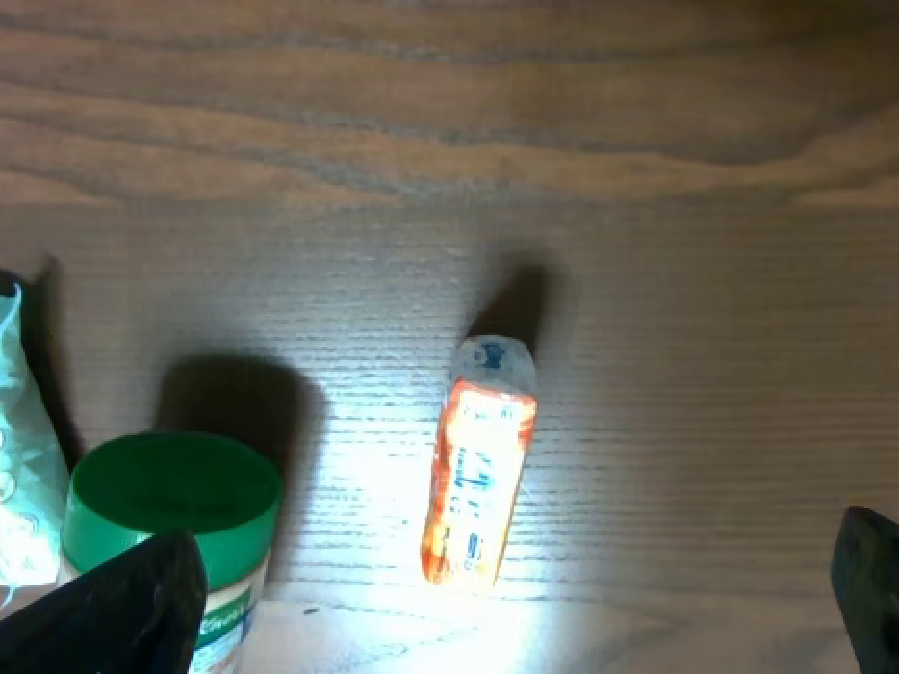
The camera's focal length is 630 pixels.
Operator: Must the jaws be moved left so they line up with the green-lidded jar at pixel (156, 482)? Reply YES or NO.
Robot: YES.
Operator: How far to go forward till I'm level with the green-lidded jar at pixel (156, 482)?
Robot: Approximately 0.10 m.
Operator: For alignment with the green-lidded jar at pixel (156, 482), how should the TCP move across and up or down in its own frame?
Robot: 0.12 m to the left and 0.06 m down.
